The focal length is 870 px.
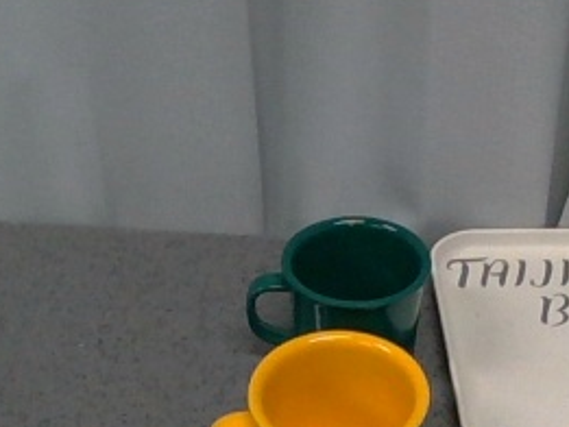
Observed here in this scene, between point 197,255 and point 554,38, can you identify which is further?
point 197,255

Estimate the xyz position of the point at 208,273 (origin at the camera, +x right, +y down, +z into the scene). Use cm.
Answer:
(-4.7, 3.9, 56.2)

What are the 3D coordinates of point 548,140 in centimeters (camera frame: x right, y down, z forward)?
(16.4, -4.6, 53.3)

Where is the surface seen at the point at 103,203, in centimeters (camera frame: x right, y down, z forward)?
(-11.9, -0.5, 60.2)

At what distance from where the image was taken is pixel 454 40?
50.6cm

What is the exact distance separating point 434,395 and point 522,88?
191 millimetres

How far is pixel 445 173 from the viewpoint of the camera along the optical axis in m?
0.558

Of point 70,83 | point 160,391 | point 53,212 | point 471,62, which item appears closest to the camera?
point 160,391

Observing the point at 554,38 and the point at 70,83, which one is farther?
the point at 70,83

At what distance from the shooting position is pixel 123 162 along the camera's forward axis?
58.1cm

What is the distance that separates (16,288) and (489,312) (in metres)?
0.290

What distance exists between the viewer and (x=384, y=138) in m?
0.552

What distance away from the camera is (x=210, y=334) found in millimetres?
508

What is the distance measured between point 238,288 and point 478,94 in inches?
7.42

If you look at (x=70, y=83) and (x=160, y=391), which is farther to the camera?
(x=70, y=83)

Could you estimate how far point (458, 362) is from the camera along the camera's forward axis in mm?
477

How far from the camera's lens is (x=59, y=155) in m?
0.587

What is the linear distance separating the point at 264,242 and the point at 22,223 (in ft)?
0.549

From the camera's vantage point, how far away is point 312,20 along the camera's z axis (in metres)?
0.521

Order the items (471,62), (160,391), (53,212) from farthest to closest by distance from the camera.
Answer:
1. (53,212)
2. (471,62)
3. (160,391)

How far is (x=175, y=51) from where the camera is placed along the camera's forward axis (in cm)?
53.1

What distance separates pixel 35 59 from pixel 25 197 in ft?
0.340

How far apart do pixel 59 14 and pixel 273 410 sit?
284 millimetres
